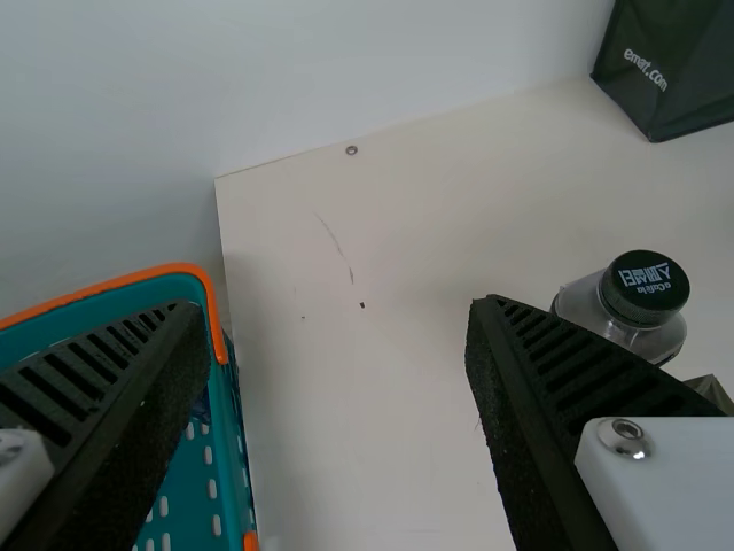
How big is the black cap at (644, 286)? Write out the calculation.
Physical span: about 4.1 cm
Opposite edges: (615, 316), (671, 260)
Span in pixels = sqrt((671 - 615)^2 + (316 - 260)^2) = 79 px
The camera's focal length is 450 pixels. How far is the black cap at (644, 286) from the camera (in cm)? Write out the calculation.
Distance = focal length * physical span / span in pixels = 450 * 4.1 / 79 = 23.4 cm
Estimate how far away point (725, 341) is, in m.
0.371
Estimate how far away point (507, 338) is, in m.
0.101
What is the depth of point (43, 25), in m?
0.368
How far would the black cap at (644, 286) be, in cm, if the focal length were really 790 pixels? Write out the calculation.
Distance = focal length * physical span / span in pixels = 790 * 4.1 / 79 = 41.0 cm
